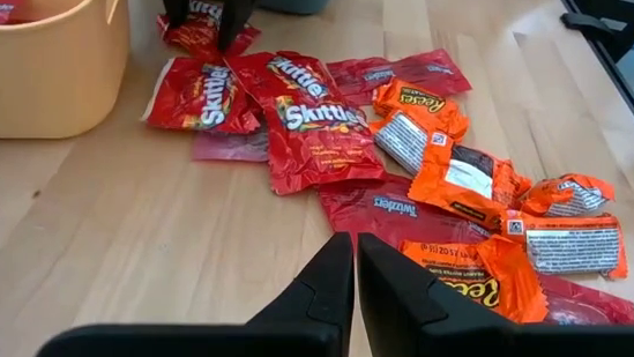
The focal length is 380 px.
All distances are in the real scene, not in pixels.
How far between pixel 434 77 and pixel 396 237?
16.2 cm

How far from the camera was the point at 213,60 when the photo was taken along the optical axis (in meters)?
0.28

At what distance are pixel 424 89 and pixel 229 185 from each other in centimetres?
15.9

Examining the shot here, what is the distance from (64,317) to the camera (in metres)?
0.16

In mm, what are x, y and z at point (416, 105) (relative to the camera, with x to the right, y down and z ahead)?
(71, -52, 269)

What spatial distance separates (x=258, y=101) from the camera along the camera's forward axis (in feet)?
0.79

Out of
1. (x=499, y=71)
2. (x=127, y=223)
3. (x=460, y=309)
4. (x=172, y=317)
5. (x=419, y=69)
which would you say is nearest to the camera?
(x=460, y=309)

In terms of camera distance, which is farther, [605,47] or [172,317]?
[605,47]

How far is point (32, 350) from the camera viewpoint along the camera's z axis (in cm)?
15.1

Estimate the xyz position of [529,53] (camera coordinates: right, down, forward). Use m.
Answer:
(0.213, -0.125, 0.372)

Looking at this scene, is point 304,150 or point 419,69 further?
point 419,69

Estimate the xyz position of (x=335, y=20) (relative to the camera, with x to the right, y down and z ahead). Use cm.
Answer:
(1.7, -14.8, 35.3)

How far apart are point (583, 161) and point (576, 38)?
0.21 meters

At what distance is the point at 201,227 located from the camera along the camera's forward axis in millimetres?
198

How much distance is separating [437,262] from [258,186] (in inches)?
4.24

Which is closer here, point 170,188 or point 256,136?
point 170,188

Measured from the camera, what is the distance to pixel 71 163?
211mm

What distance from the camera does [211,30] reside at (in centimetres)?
29.9

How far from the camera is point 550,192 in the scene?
8.63 inches

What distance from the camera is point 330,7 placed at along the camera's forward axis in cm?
36.8

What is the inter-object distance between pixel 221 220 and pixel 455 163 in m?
0.14

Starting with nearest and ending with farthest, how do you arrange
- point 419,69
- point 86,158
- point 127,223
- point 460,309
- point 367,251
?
point 460,309
point 367,251
point 127,223
point 86,158
point 419,69

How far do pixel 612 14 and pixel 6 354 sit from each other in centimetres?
82.3
